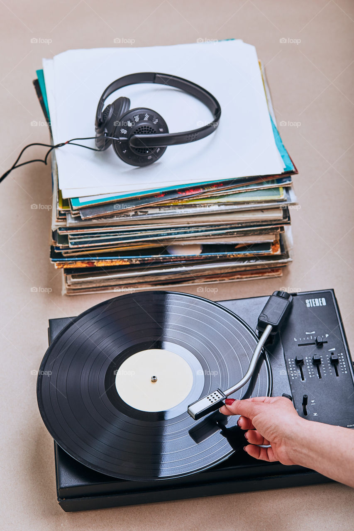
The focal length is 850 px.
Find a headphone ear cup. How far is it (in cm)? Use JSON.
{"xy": [111, 121], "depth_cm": 115.4}
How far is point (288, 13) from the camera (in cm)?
157.3
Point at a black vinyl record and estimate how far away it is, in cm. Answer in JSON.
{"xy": [136, 427], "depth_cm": 98.7}
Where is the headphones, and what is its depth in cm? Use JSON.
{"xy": [147, 123], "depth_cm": 111.9}
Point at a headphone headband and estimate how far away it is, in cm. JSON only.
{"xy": [168, 82], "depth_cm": 126.7}
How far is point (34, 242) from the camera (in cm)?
128.0
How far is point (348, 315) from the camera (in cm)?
119.0
